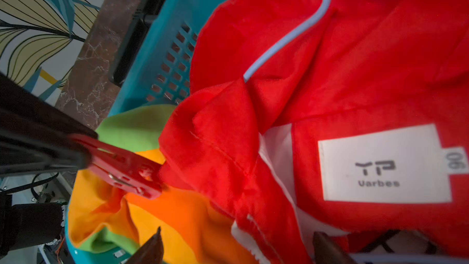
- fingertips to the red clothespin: 0.065 metres left; 0.027 metres up; 0.022 metres forward.
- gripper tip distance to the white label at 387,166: 0.083 metres.
